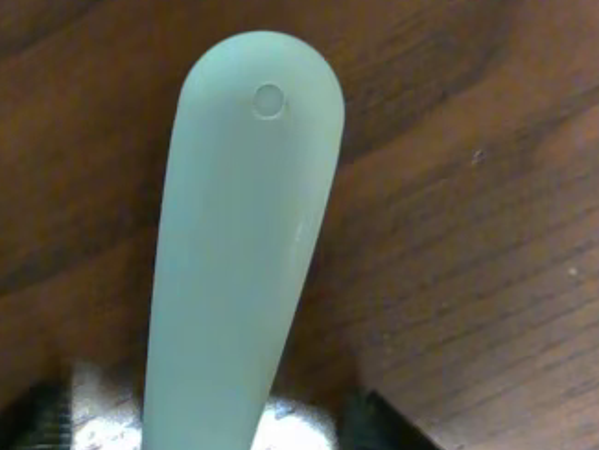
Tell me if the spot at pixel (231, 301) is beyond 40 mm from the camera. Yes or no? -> Yes
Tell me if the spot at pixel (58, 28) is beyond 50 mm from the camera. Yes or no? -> Yes
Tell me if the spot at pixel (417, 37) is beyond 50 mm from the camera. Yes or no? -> Yes
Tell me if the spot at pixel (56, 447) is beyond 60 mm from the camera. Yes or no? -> Yes
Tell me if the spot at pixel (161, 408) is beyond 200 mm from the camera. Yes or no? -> No
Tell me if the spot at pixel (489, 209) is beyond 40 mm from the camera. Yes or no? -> Yes
